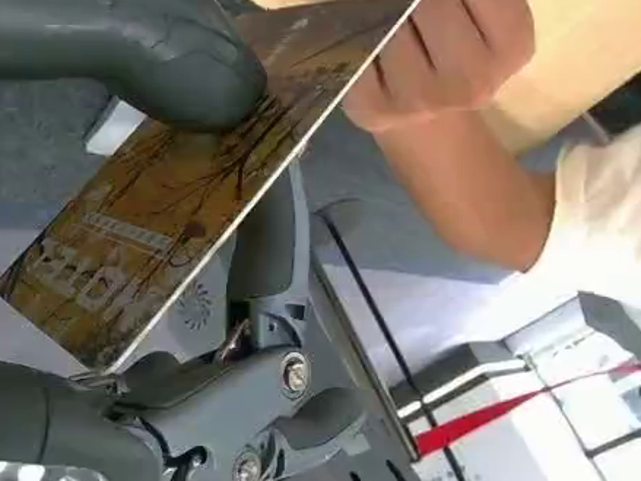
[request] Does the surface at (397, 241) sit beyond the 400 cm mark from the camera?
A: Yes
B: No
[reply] B
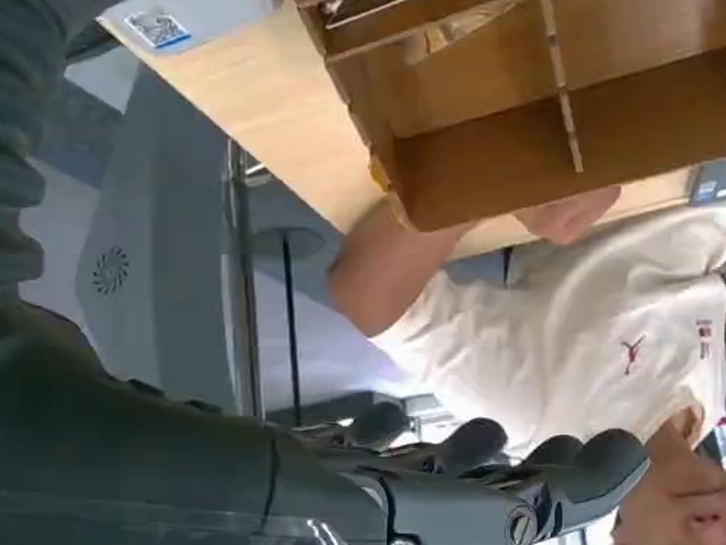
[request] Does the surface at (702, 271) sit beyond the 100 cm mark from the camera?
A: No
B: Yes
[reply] A
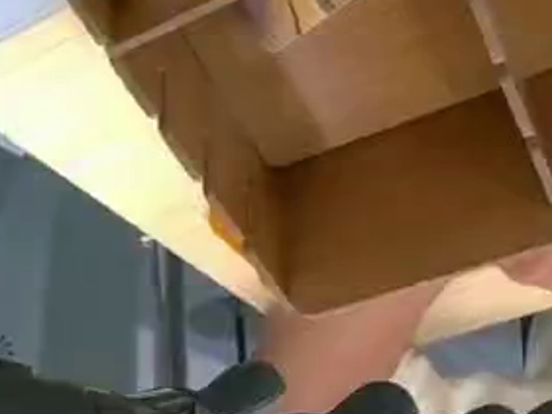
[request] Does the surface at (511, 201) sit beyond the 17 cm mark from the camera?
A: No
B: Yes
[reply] B
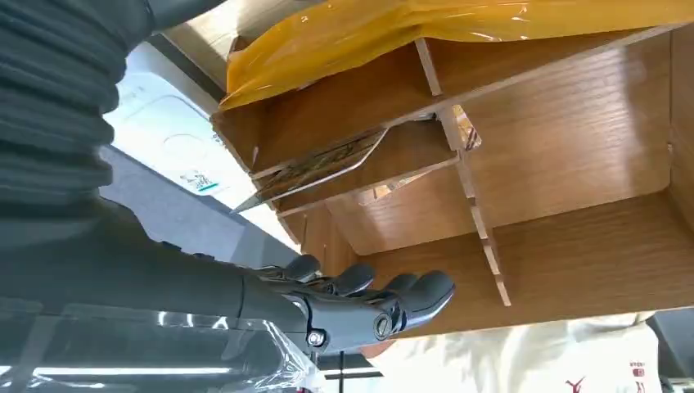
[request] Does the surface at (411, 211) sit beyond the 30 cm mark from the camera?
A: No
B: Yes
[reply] A
